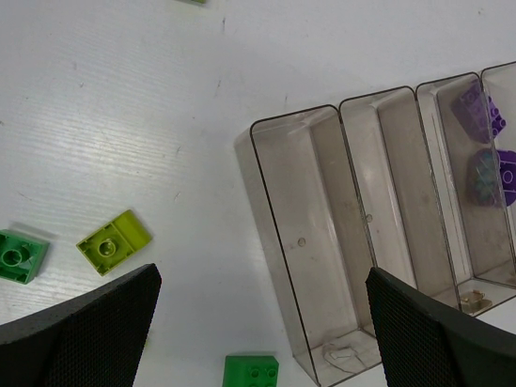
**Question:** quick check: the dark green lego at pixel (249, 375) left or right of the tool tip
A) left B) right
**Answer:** A

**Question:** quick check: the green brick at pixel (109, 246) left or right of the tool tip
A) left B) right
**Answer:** A

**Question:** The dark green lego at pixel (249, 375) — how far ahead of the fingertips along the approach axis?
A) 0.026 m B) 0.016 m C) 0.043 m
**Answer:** A

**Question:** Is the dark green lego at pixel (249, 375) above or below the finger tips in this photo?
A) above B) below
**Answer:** B

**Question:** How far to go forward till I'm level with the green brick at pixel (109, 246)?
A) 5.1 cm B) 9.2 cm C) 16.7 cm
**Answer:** B

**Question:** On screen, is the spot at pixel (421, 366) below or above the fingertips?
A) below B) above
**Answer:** A

